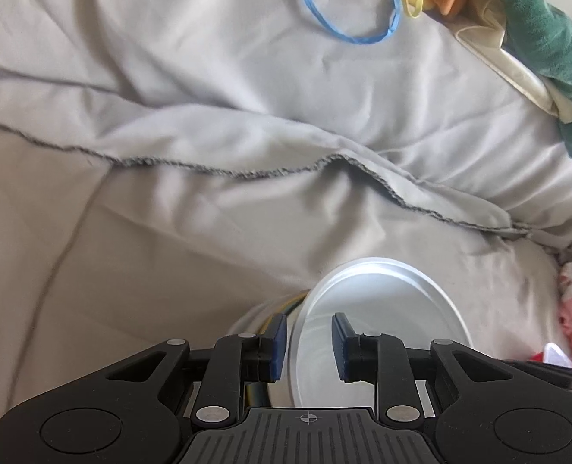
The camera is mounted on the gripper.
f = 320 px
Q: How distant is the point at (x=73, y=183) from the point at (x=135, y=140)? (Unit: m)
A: 0.101
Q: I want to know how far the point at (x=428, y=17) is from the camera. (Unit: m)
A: 0.356
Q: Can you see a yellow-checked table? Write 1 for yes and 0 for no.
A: 0
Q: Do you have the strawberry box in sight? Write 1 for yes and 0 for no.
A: 0
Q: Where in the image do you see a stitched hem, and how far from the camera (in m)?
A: (x=228, y=174), 0.390 m
